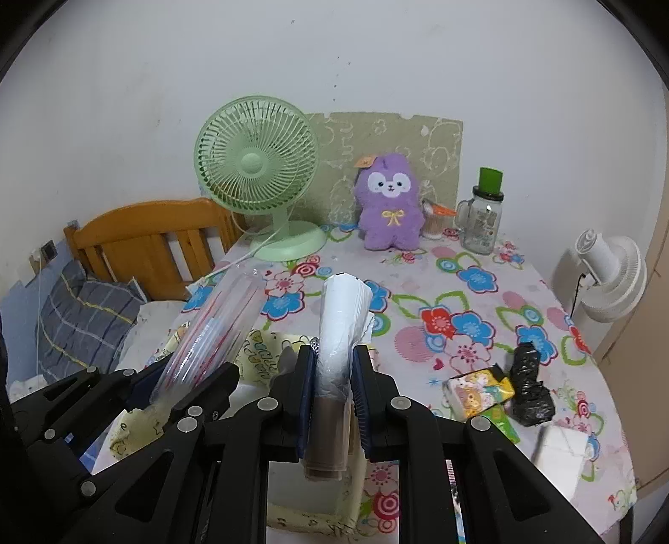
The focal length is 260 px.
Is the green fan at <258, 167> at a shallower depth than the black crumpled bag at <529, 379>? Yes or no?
no
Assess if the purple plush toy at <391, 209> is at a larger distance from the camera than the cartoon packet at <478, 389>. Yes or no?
yes
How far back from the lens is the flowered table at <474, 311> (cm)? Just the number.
36.6
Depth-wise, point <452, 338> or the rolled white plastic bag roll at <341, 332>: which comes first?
rolled white plastic bag roll at <341, 332>
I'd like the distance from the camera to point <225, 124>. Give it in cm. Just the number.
34.4
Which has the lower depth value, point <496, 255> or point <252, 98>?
point <252, 98>
